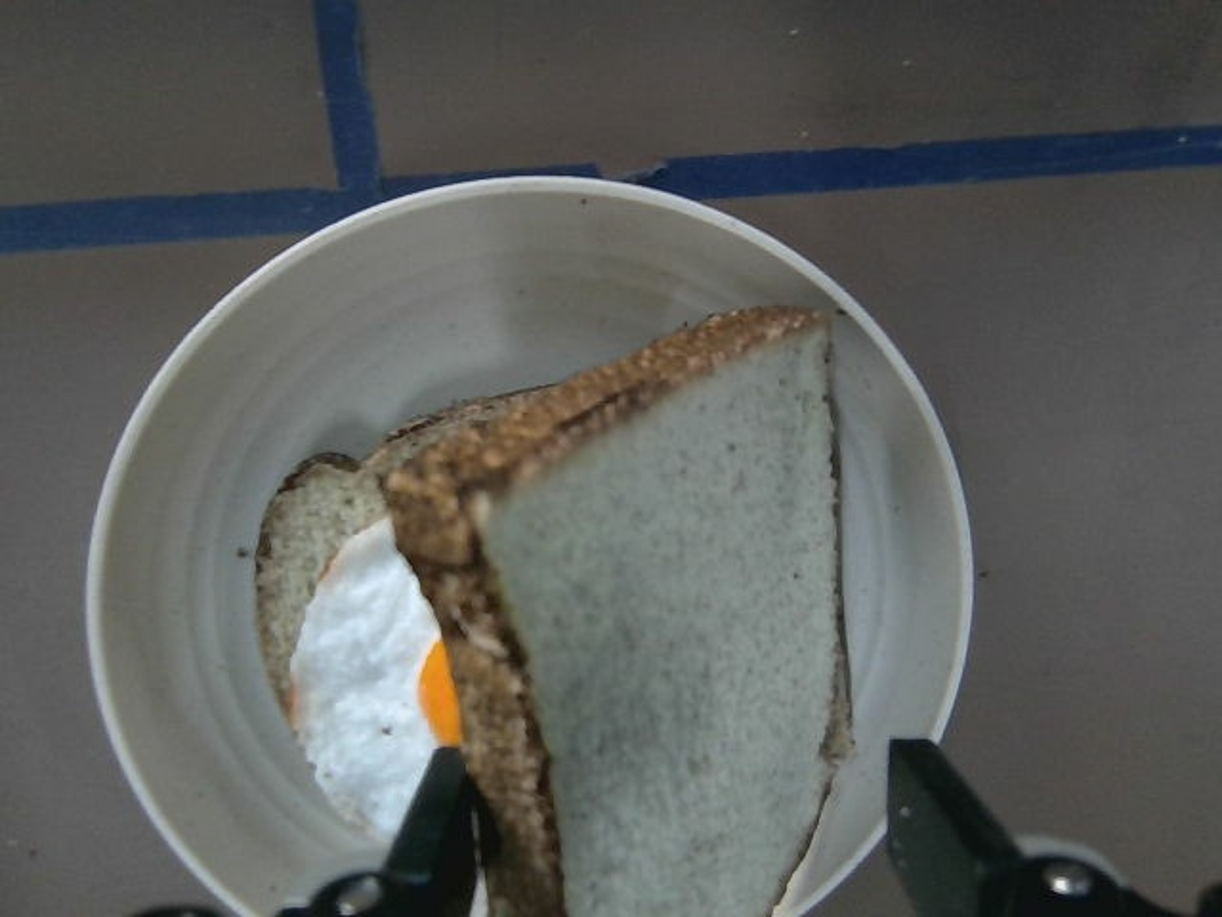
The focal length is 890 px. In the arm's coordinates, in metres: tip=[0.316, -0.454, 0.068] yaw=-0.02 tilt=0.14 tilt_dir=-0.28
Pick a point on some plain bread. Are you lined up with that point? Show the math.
Plain bread: at (671, 631)
Spot straight below the gripper: (680, 778)
Offset right in the picture ≈ -0.003 m
Offset up in the picture ≈ 0.031 m
Picture right, in the arm's axes = (cos(yaw), sin(yaw)) = (cos(-0.02), sin(-0.02)) = (1.000, -0.020)
Picture up, in the arm's axes = (-sin(yaw), cos(yaw)) = (0.020, 1.000)
Move = offset right × picture right + offset up × picture up = -0.003 × (1.000, -0.020) + 0.031 × (0.020, 1.000) = (-0.002, 0.031) m
Goal = tip + move = (0.316, -0.454) + (-0.002, 0.031) = (0.314, -0.423) m
Distance to move = √((-0.002)² + 0.031²) = 0.031 m
Lined up (within 0.02 m)? 0.031 ≥ 0.02, so no
